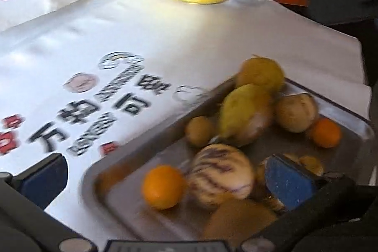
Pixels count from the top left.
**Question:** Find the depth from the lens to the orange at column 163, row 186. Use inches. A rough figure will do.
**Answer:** 9 inches.

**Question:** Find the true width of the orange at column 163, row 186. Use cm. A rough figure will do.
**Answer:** 4 centimetres.

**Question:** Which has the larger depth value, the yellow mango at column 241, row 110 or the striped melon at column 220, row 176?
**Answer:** The yellow mango.

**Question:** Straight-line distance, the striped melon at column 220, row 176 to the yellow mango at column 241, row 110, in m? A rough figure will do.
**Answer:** 0.09 metres.

